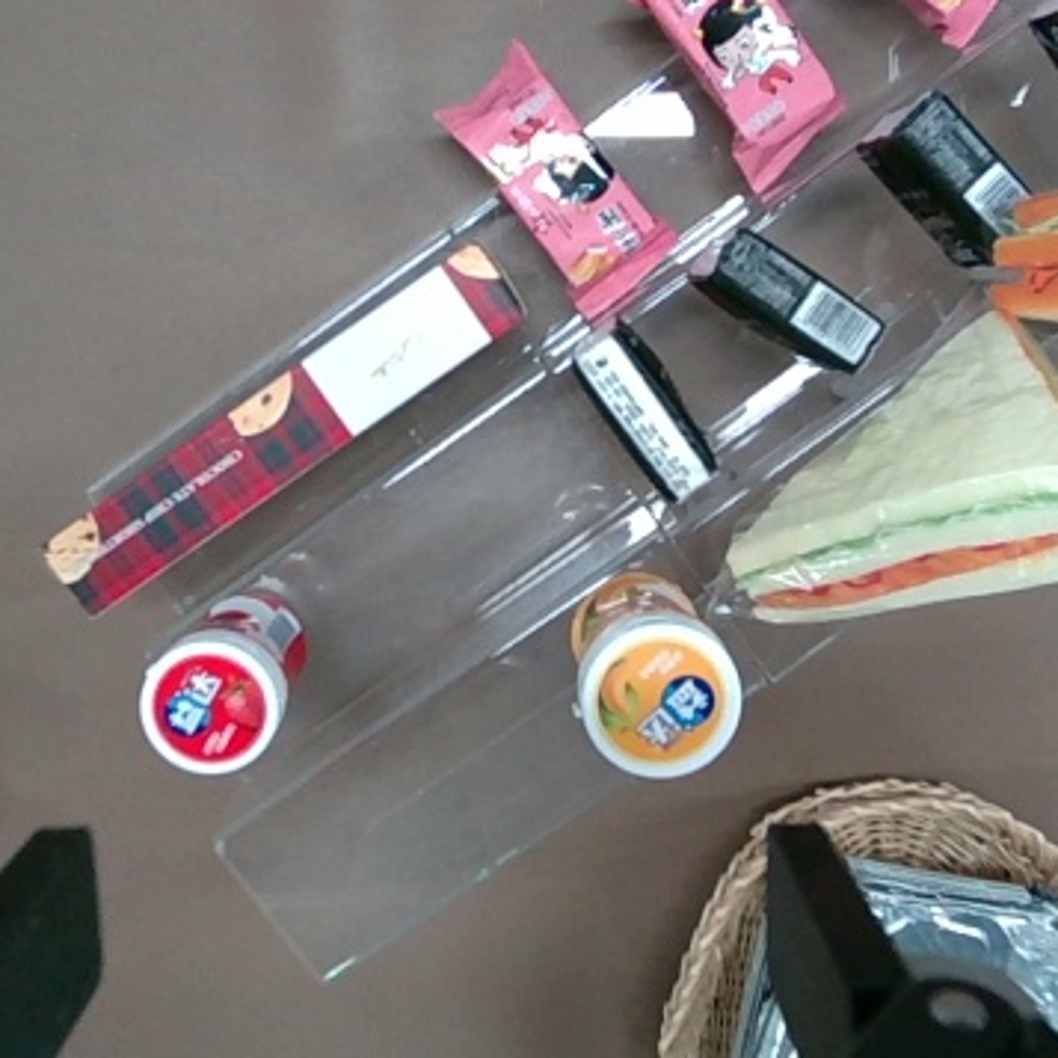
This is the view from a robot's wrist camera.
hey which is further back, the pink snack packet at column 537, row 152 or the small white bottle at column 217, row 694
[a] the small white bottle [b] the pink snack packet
b
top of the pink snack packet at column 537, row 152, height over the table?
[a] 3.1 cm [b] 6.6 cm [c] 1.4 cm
b
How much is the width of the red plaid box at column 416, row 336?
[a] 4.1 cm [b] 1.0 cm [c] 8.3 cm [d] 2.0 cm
a
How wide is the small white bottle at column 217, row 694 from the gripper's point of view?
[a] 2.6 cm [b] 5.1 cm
b
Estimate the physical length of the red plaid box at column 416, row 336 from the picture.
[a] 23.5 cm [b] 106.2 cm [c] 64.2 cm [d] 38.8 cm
a
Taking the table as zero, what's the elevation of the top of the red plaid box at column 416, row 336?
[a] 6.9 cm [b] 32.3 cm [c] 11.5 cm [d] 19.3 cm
c
